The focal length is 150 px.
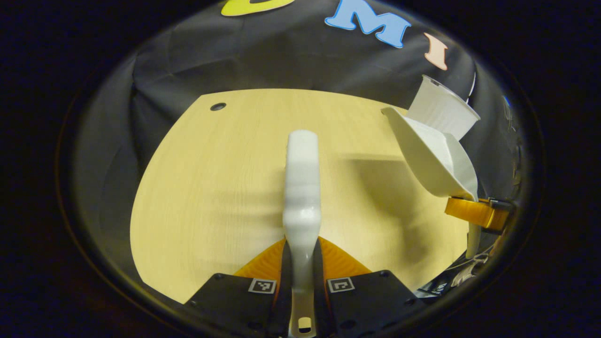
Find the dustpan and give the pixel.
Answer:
[434, 159]

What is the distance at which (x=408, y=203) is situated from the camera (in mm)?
250

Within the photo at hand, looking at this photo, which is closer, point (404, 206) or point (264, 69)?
point (404, 206)

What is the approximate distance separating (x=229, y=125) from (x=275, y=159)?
0.175 metres

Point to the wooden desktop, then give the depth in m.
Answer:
(216, 188), 0.237 m

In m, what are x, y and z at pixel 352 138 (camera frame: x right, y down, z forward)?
(0.127, -0.090, 0.337)

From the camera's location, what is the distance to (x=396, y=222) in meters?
0.223

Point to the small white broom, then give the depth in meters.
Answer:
(302, 188), 0.131 meters

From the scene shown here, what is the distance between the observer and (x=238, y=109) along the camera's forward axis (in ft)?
1.231

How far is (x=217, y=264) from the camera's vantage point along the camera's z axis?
0.158 meters

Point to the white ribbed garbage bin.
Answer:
(441, 110)

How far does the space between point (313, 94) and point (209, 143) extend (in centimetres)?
38.8

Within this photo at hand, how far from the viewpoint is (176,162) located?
0.829ft

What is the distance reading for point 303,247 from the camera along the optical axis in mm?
113

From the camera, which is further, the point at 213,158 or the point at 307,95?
the point at 307,95

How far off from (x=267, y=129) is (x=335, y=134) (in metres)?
0.160

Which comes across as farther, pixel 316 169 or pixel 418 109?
pixel 418 109

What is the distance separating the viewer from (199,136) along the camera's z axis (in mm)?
302

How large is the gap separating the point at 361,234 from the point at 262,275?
0.601ft

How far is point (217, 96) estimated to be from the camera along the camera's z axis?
1.389 ft

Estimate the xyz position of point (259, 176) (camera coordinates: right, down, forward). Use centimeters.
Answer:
(-7.1, 1.0, 25.9)
